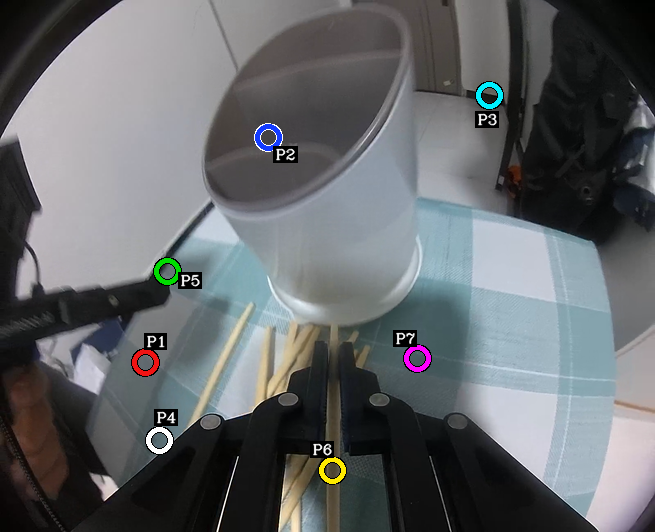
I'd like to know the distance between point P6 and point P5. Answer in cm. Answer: 26.1
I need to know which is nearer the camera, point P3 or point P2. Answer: point P2
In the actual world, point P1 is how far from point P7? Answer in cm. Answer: 23.6
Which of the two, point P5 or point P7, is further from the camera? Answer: point P5
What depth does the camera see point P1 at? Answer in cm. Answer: 18.2
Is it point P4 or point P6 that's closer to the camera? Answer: point P6
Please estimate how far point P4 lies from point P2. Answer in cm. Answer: 23.7
